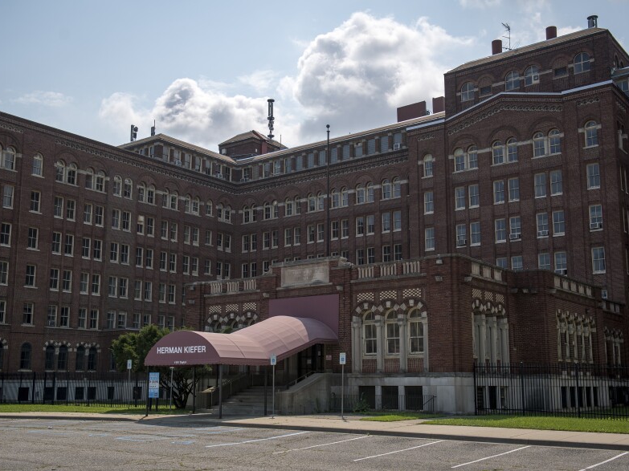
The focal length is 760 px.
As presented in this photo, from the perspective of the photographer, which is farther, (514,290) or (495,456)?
(514,290)

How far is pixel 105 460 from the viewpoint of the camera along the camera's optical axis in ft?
61.1

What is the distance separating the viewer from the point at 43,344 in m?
64.1

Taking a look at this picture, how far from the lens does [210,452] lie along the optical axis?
804 inches

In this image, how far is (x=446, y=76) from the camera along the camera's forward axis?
6833 cm

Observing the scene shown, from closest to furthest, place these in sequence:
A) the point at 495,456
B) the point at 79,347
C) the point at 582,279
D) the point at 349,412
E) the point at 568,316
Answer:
the point at 495,456, the point at 349,412, the point at 568,316, the point at 582,279, the point at 79,347

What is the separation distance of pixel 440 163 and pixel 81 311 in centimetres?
3412

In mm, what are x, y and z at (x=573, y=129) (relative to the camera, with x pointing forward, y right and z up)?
(58631, 20052, 8195)

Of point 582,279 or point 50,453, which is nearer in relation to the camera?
point 50,453

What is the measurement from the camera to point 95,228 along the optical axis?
70.6 m

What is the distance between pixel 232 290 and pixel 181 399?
754 cm

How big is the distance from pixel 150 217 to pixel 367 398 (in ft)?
141

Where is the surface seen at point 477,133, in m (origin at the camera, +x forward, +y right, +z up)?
(63.39, 13.59, 8.50)

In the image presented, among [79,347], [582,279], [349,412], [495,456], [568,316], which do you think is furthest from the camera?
[79,347]

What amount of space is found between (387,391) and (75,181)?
136 ft

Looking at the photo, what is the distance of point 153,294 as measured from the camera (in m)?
75.0

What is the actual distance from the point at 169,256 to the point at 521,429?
56.6m

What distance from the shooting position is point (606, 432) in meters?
24.5

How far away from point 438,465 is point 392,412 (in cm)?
1749

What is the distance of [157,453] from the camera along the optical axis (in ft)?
65.6

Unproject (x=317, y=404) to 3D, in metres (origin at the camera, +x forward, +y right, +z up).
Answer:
(37.91, 0.16, -8.37)

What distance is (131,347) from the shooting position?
44.8m
